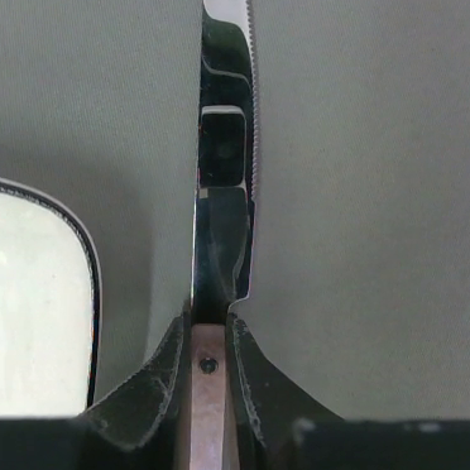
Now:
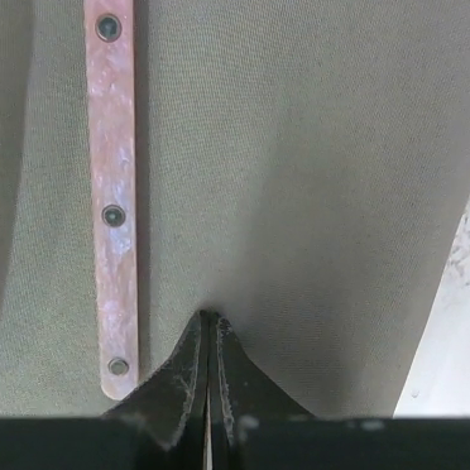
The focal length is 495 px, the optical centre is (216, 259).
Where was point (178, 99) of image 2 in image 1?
hidden
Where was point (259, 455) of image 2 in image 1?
on the gripper
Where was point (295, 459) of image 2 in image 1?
on the gripper
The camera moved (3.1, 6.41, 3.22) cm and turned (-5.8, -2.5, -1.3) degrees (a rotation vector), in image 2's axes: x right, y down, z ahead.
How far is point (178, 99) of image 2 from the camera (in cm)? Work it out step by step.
Match in image 1: hidden, so can't triangulate
Depth ~ 12.7 cm
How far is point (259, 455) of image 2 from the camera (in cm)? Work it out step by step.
Match in image 1: it moves with the camera, so can't triangulate
Depth ~ 3.3 cm
